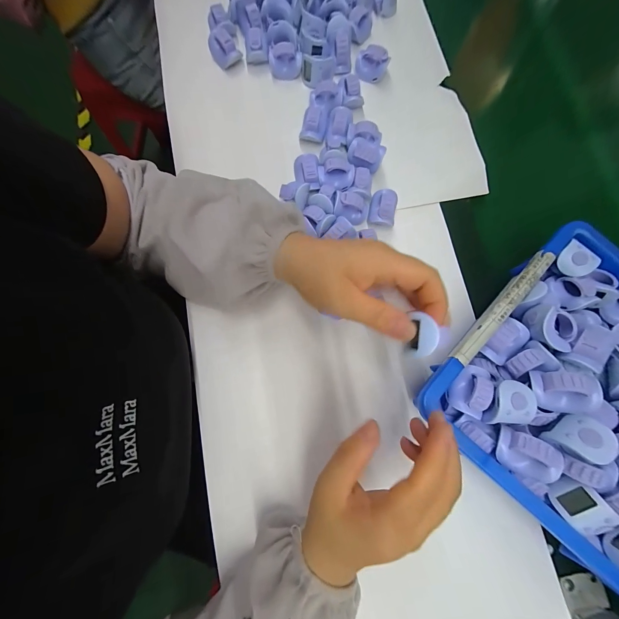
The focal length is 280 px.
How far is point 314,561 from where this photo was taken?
191 millimetres

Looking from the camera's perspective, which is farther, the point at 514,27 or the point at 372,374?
the point at 514,27

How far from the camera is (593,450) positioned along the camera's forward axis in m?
0.196

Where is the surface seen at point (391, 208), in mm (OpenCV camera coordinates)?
(89, -109, 297)

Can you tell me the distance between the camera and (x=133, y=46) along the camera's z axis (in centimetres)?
54.8

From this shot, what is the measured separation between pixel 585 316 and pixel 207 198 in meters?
0.359

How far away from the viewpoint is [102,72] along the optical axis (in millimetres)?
588

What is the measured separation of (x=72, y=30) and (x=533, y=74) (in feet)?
6.115

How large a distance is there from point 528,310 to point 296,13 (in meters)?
0.443

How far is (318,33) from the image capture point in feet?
1.139

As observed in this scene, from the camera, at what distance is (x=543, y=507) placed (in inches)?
8.32

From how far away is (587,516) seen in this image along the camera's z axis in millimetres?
204

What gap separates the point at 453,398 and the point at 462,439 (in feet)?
0.108

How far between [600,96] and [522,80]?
1.529 feet

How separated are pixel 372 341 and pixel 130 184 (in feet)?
0.900

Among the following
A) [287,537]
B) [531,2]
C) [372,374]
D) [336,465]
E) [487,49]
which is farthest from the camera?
[487,49]

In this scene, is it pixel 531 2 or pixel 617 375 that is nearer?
pixel 617 375

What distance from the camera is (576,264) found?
25.7 centimetres

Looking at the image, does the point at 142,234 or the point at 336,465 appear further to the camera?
the point at 142,234

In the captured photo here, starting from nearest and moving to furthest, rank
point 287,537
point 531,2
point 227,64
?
1. point 287,537
2. point 227,64
3. point 531,2

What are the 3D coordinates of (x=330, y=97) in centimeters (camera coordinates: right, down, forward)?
(2.5, -25.5, 33.2)

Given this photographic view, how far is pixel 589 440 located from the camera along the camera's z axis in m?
0.201

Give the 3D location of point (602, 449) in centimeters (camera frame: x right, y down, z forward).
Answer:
(20.6, 9.8, 19.5)
